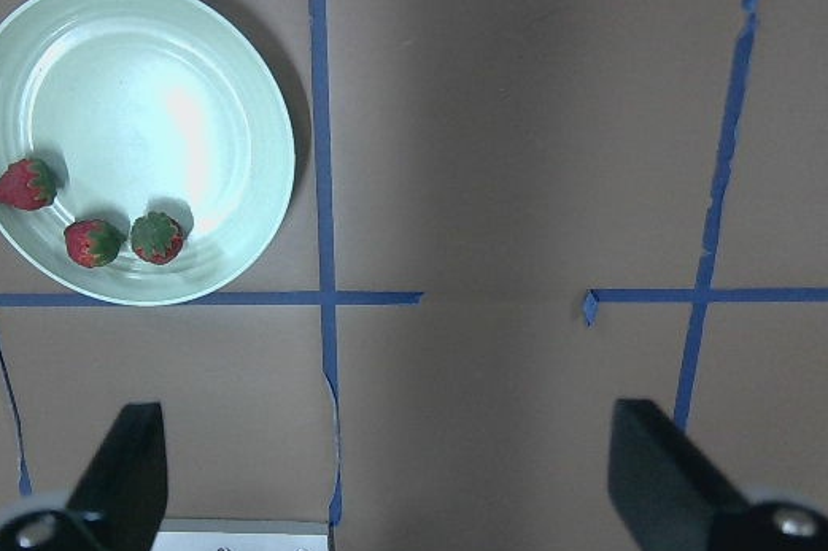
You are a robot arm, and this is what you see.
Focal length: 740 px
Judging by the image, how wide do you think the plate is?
0.194 metres.
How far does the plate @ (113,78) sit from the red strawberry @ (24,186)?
0.083 metres.
